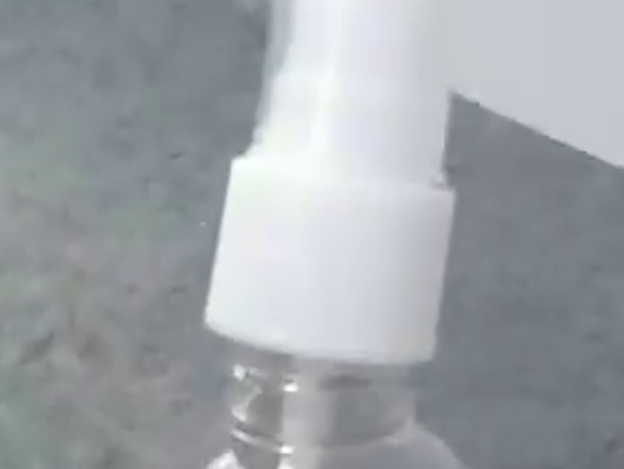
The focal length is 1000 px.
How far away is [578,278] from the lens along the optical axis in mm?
489

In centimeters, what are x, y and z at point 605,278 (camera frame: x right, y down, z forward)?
(14.5, 2.2, 49.1)

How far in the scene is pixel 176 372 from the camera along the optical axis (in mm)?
431

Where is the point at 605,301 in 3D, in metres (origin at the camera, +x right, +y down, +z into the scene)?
(0.142, 0.032, 0.479)

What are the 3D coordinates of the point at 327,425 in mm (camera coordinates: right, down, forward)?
(2, 21, 106)

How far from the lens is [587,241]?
0.510 meters

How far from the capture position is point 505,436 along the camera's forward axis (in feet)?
1.368

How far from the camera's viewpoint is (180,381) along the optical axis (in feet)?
1.401

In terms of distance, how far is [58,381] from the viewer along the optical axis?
16.72 inches

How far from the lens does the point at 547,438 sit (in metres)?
0.418

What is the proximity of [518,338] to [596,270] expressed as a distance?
6.6cm

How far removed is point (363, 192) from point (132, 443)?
12.75 inches

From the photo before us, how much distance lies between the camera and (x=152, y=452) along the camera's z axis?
397mm

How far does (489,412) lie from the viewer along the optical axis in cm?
42.7
